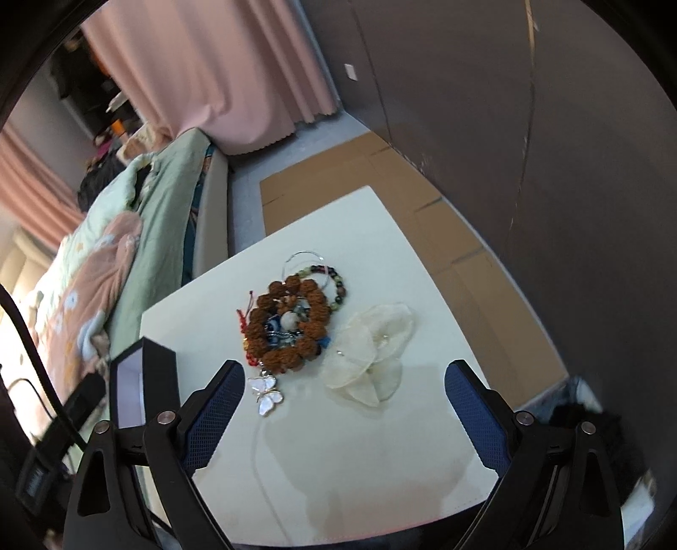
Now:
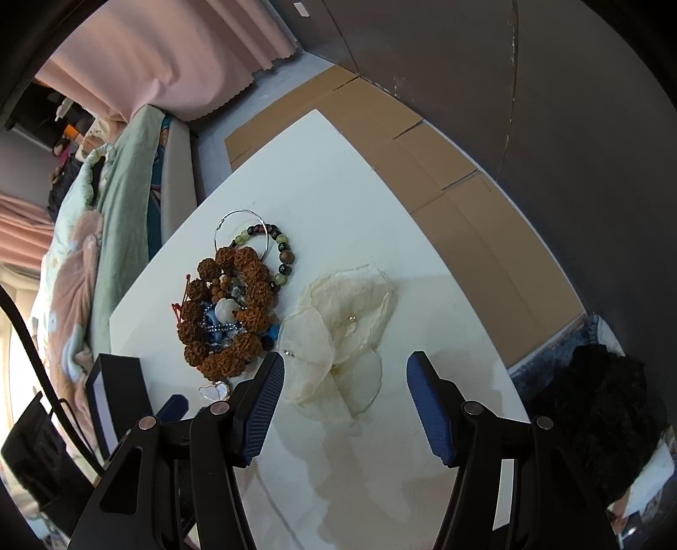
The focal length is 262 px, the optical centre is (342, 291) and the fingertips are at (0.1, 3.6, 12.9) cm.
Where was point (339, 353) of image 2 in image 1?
[374, 358]
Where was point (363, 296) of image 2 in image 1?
[395, 322]
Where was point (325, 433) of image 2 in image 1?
[356, 414]
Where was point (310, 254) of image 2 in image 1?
[358, 292]
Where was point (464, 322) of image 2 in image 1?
[465, 353]
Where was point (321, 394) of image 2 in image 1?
[361, 381]
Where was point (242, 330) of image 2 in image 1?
[304, 335]
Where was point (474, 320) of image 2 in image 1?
[472, 356]
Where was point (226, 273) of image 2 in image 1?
[292, 294]
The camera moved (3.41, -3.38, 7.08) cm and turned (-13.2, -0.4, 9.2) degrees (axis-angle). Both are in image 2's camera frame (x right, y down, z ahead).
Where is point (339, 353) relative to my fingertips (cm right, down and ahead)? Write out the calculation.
In image 1: (374, 358)
Lens distortion: small
Corrected for the turn = (374, 358) rotated by (13.2, 0.4, -9.2) degrees = (380, 291)
Shift in y = 291 - 353 = -62 px
Pixels from centre = 291 - 291 = 0 px
Depth = (focal length · move down - pixels from centre · move ahead) / shift = (262 · (-3.38) - 0 · 7.08) / (-62) = (-885.56 - 0) / (-62) = -885.56 / (-62) = 14.3 cm
Right of the camera = (x - centre x) · depth / focal length = (339 - 342) · 14.3 / 262 = -0.2 cm
Down from the camera = (y - centre y) · depth / focal length = (353 - 291) · 14.3 / 262 = 3.4 cm
Offset = (right, down, depth) - fingertips = (-0.2, 3.4, 14.3) - (0.1, 3.6, 12.9) = (-0.3, -0.2, 1.4) cm
If I closed now, would that point be between the fingertips? maybe
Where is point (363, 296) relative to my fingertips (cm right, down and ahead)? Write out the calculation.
In image 1: (395, 322)
Lens distortion: small
Corrected for the turn = (395, 322) rotated by (13.2, 0.4, -9.2) degrees = (397, 253)
Shift in y = 253 - 296 = -43 px
Pixels from centre = 253 - 291 = -38 px
Depth = (focal length · move down - pixels from centre · move ahead) / shift = (262 · (-3.38) - (-38) · 7.08) / (-43) = (-885.56 - (-269.04)) / (-43) = -616.52 / (-43) = 14.3 cm
Right of the camera = (x - centre x) · depth / focal length = (363 - 342) · 14.3 / 262 = 1.1 cm
Down from the camera = (y - centre y) · depth / focal length = (296 - 291) · 14.3 / 262 = 0.3 cm
Offset = (right, down, depth) - fingertips = (1.1, 0.3, 14.3) - (0.1, 3.6, 12.9) = (1.0, -3.3, 1.4) cm
If I closed now, would that point be between the fingertips? no
